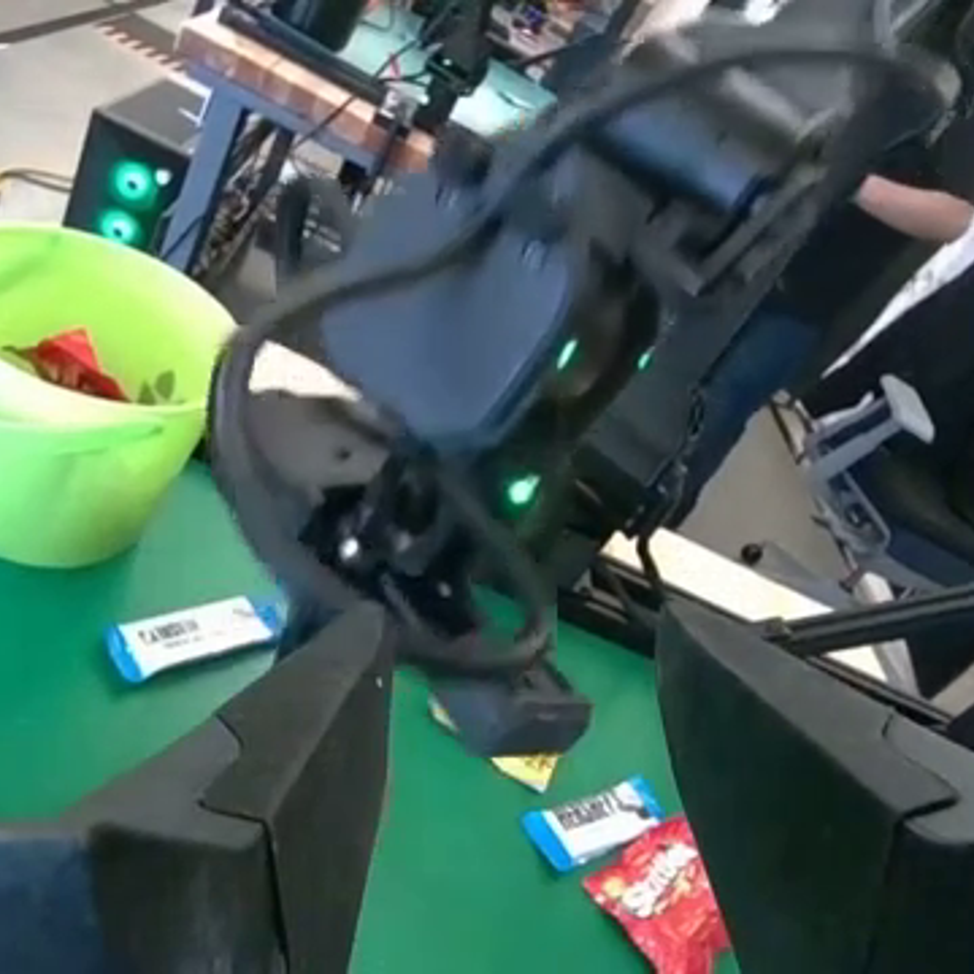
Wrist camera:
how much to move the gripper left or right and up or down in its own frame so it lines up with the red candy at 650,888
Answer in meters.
Move 0.087 m to the right and 0.281 m down.
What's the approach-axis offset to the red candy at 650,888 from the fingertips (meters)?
Approx. 0.249 m.
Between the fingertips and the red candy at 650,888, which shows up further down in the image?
The red candy at 650,888 is further down in the image.
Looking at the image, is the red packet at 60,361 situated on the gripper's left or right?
The red packet at 60,361? left.
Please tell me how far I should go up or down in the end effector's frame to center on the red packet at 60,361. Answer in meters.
Move the gripper 0.029 m down.
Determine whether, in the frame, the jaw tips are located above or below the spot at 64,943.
In the frame, the jaw tips are above the spot at 64,943.
